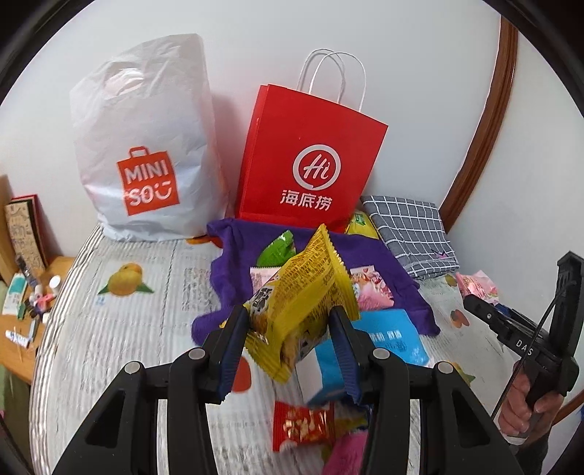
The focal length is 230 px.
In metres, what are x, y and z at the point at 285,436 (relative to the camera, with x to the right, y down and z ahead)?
(-0.002, 0.167, 0.155)

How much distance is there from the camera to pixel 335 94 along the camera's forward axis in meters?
0.367

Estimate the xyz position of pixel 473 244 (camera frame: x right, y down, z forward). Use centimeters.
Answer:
(63.0, -3.0, 57.2)

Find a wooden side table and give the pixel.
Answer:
[13, 355]

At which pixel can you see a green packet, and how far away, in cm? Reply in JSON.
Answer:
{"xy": [277, 250], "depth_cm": 33.1}

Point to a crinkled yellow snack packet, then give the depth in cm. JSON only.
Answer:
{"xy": [303, 296], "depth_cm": 10.7}

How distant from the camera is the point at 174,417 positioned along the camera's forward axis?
44mm

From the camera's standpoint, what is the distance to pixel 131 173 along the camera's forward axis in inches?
9.87

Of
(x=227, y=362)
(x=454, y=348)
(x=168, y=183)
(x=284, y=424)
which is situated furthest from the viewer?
(x=454, y=348)

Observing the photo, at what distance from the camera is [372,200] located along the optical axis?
1.703ft

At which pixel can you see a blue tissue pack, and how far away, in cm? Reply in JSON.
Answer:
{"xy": [394, 336], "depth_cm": 23.0}

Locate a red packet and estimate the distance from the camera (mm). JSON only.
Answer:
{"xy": [303, 426], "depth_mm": 163}

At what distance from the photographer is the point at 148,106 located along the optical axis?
18.5 centimetres

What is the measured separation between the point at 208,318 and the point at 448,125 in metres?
0.747

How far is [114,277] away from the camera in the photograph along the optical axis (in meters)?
0.252

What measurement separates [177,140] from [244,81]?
0.641 ft

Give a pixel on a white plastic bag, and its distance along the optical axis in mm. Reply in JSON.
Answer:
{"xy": [146, 146], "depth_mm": 228}

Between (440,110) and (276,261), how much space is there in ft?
1.981

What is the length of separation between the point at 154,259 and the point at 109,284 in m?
0.086

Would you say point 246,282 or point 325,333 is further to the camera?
point 246,282

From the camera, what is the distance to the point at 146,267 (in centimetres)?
28.8

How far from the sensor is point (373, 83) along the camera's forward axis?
14.05 inches

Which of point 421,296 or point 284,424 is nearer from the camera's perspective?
point 284,424
